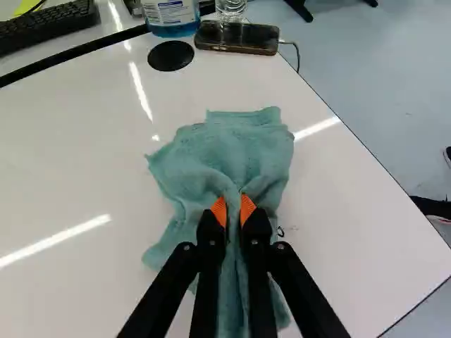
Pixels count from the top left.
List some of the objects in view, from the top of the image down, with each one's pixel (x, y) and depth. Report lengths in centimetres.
- clear plastic bottle: [164, 18]; 31.1 cm
- black smartphone: [213, 35]; 32.8 cm

